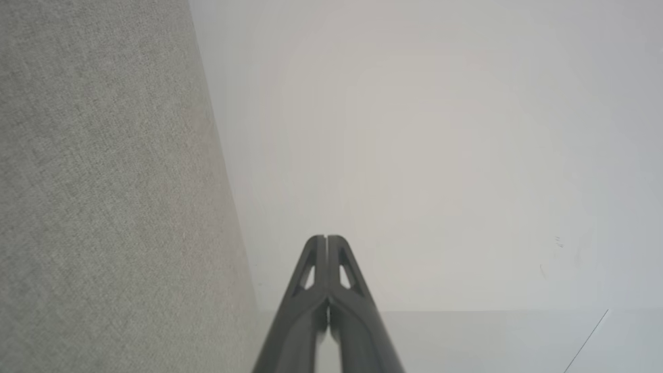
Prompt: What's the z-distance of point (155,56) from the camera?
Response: About 250 millimeters

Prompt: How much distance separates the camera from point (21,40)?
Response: About 139 millimeters

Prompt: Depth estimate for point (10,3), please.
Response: About 134 millimeters

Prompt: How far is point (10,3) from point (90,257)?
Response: About 124 millimeters

